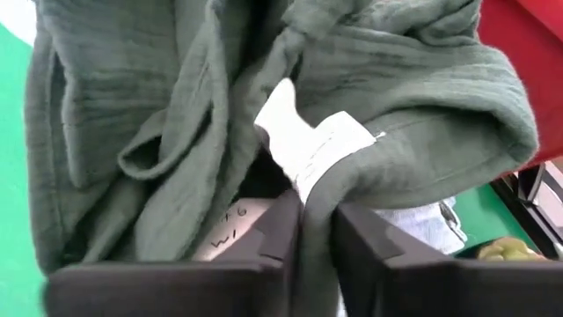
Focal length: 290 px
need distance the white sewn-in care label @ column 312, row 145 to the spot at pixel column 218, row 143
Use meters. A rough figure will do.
Roughly 0.03 m.
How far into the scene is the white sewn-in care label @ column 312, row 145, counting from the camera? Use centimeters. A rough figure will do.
Roughly 10 cm.
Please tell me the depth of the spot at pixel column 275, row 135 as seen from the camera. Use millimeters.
Roughly 104 mm.
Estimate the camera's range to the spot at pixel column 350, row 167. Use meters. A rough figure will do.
Roughly 0.09 m.
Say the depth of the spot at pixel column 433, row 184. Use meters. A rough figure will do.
Roughly 0.10 m.
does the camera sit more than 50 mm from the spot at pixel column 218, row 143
Yes.
